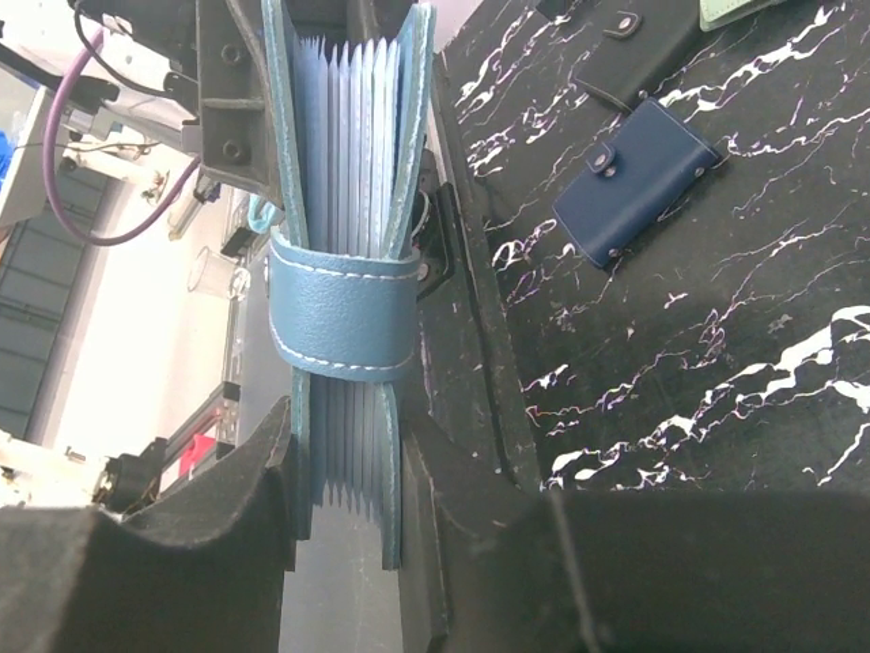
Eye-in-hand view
How far laterally do the gripper fingers have to travel to be aligned with the card holder seen at (x=643, y=166)? Reply in plain English.
My estimate is 20.7 centimeters right.
From the tips of the fingers, how far forward along the approach axis is the card holder seen at (x=643, y=166)? Reply in plain English.
26.0 centimeters in the pointing direction.
